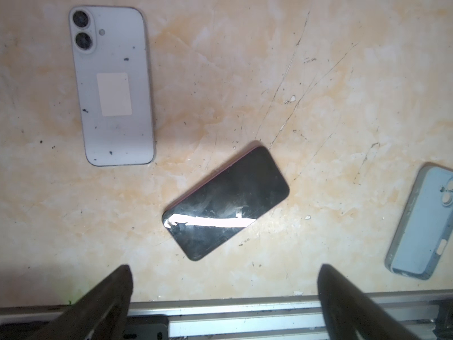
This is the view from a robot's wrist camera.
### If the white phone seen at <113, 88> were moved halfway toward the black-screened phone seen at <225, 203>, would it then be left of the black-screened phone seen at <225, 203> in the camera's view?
yes

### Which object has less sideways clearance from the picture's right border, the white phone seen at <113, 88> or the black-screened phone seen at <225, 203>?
the black-screened phone

